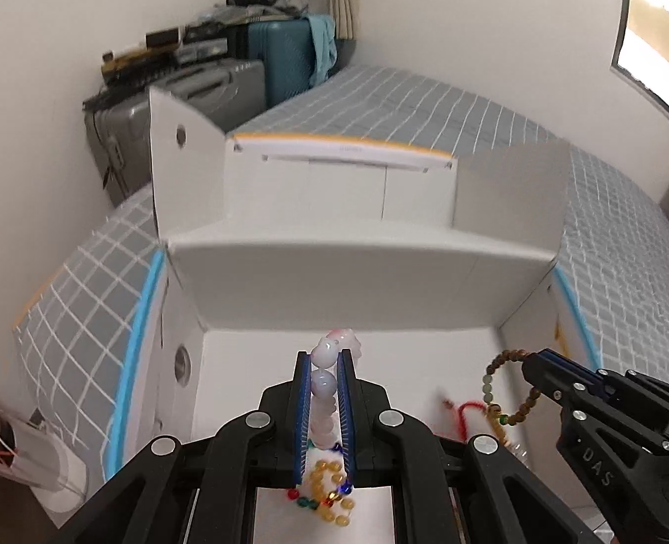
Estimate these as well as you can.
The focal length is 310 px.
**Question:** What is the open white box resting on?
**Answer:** The open white box is resting on a bed with a grey grid-patterned cover.

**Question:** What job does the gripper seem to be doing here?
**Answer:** Handling beaded bracelets at a box

**Question:** Is the spot at (459, 395) more than 50cm from where the picture was taken?
**Answer:** no

**Question:** Order the spot at (295, 277) and the spot at (163, 357) by distance to the camera: which is closest?
**Answer:** the spot at (163, 357)

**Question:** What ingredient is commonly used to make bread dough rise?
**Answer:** Yeast

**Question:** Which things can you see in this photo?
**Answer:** Gripper, white box, beaded bracelets, bed, suitcases

**Question:** The grey grid-patterned sheet at pixel (424, 102) vs the spot at (318, 491): is the first one farther from the camera?
**Answer:** yes

**Question:** Tell me by how much the spot at (377, 174) is farther from the camera than the large white cardboard box at pixel (350, 281). I need it in centimeters. No need to be exact.
**Answer:** 18cm

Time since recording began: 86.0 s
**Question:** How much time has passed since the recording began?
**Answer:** 86.0 s

